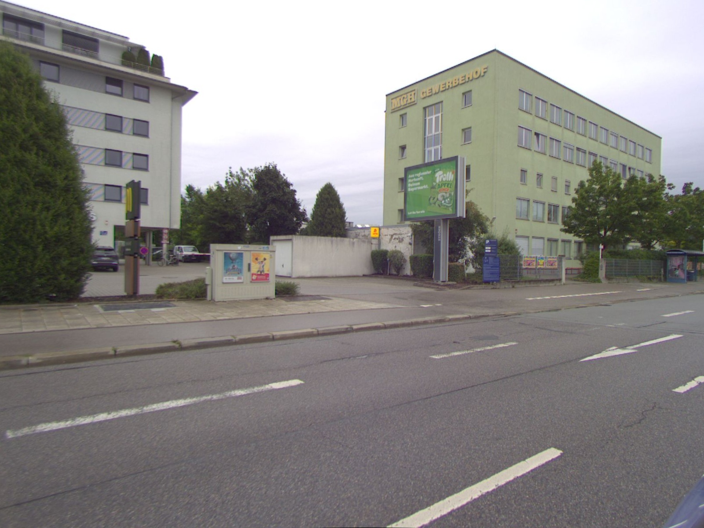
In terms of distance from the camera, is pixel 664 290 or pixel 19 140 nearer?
pixel 19 140

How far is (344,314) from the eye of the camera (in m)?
11.5

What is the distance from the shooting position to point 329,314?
37.6ft

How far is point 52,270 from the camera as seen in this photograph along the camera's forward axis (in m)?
10.8

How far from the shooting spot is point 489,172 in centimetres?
3764

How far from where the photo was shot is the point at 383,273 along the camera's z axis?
90.3 ft

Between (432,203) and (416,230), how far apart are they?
4204 mm

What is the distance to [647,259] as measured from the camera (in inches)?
1323

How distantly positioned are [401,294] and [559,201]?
34.3 meters

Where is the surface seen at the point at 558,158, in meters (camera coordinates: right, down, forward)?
(20.98, -10.32, 43.60)

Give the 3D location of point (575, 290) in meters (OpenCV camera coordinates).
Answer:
(11.54, 1.32, 22.14)

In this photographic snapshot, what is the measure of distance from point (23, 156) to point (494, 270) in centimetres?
1857

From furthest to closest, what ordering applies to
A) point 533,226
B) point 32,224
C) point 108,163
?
point 533,226, point 108,163, point 32,224

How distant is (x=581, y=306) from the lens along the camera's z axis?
15828 millimetres

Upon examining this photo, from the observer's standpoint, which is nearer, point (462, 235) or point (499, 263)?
point (499, 263)

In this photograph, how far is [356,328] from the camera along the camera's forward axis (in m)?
10.2

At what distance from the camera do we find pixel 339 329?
992 cm

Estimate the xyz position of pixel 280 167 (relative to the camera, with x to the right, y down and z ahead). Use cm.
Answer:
(-586, -758, 3587)

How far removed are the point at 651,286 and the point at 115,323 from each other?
98.6ft

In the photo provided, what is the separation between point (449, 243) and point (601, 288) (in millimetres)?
8767

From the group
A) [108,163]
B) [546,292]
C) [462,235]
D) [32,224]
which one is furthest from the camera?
[108,163]

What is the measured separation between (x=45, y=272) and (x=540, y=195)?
40.8m

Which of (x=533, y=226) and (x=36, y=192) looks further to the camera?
(x=533, y=226)
